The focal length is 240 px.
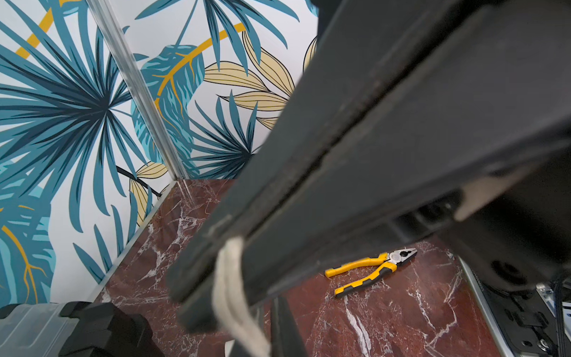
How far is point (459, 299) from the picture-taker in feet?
1.387

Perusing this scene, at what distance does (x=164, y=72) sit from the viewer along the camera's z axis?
1.983ft

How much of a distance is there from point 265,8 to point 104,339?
0.584 meters

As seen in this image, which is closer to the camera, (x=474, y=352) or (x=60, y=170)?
(x=474, y=352)

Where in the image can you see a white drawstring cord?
(232,291)

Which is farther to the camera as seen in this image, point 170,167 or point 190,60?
point 170,167

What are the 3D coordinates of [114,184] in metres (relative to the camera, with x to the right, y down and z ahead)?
(-0.434, 0.015, 0.571)

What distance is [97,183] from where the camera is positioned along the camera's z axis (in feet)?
1.724

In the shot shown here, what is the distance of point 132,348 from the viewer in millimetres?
290

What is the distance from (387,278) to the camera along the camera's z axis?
0.458 meters

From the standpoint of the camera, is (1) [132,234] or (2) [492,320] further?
(1) [132,234]

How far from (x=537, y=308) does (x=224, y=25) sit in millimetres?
731

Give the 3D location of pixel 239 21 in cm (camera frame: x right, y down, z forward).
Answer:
(-10.3, -32.7, 51.4)

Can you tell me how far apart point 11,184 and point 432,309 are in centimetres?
73.1

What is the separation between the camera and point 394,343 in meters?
0.383

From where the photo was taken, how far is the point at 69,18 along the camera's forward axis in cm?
46.2

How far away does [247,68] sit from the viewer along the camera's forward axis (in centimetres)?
57.3

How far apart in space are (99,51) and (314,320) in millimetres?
721
